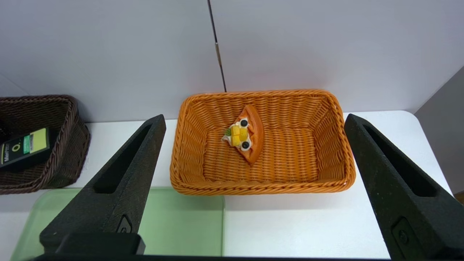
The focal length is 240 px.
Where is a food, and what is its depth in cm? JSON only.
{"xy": [244, 135], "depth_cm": 42.1}
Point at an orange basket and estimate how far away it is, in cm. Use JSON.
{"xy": [305, 163], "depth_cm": 45.7}
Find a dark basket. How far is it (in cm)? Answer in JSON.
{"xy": [29, 112], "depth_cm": 49.6}
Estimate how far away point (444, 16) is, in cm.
33.5
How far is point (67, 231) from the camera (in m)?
0.06
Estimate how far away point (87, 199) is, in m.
0.07
